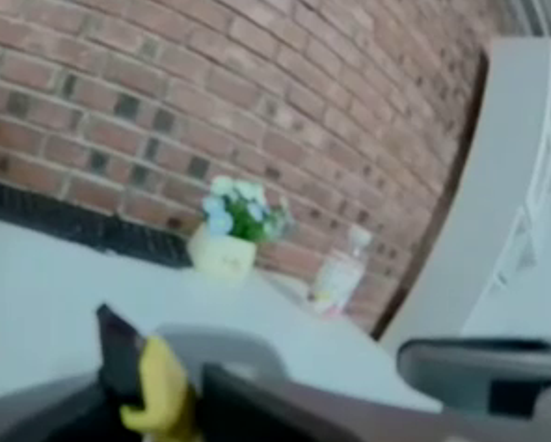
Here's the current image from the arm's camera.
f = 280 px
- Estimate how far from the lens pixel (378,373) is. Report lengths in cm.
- 41.2 centimeters.
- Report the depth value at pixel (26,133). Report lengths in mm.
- 336 millimeters.
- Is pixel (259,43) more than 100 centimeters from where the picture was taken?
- No.
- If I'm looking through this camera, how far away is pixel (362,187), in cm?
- 82.3 centimeters.
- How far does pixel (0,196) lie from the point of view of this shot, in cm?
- 27.4 centimeters.
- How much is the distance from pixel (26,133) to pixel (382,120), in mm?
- 852 millimeters.
